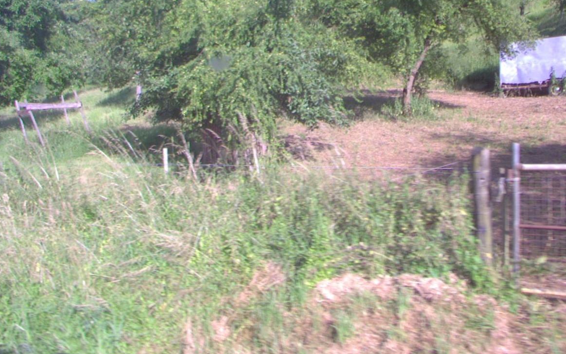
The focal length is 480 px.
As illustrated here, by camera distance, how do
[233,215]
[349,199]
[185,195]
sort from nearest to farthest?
[349,199] → [233,215] → [185,195]

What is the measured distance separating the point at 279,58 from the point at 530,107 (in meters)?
12.5

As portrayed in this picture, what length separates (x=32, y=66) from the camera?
69.9 feet

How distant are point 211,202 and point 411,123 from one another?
11741 millimetres

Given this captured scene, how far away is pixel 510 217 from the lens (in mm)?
6703

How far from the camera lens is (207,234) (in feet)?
17.1

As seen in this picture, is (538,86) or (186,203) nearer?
(186,203)

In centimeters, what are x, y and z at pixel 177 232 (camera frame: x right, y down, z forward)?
(-115, 59, 550)

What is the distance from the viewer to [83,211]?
730 centimetres

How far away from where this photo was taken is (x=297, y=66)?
928 centimetres

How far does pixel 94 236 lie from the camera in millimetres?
6568

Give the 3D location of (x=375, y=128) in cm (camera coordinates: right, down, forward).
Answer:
(319, -162, 1617)

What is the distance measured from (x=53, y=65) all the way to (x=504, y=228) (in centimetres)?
2227

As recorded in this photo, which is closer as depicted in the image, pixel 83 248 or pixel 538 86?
pixel 83 248

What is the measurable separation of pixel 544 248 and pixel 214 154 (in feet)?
28.3

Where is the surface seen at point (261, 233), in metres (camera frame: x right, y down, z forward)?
(-0.22, 0.57, 5.17)

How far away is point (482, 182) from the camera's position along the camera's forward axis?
911cm

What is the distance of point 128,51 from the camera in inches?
412

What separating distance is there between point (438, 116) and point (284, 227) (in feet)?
42.6

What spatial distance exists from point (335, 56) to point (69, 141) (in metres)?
10.4

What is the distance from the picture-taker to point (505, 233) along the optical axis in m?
6.10

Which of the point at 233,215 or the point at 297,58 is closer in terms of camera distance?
the point at 233,215

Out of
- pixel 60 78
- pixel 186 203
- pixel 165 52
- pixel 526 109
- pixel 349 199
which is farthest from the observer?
pixel 60 78
